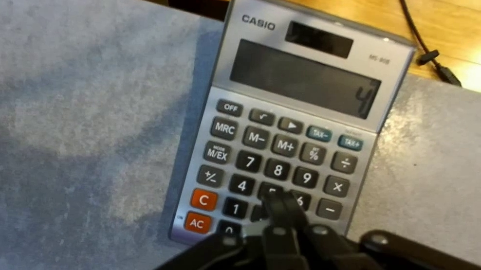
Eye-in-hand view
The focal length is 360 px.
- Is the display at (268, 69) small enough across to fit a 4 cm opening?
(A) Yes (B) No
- (A)
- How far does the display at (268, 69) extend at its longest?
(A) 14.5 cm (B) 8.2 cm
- (B)
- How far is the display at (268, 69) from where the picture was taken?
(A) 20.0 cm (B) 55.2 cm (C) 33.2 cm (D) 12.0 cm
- (A)
